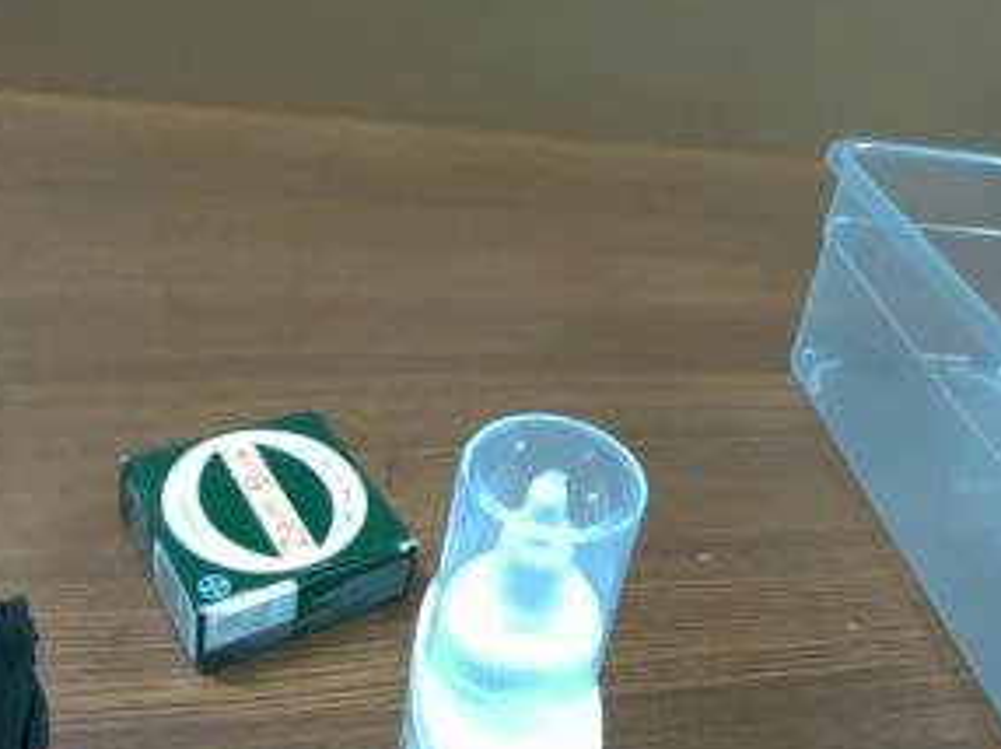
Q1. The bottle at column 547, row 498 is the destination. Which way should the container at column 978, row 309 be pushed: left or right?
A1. left

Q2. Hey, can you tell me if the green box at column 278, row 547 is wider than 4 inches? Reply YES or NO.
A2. NO

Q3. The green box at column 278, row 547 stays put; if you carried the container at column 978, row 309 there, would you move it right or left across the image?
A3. left

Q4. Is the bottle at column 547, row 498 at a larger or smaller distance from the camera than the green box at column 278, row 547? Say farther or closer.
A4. closer

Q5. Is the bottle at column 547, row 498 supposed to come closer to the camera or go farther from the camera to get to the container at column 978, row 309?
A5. farther

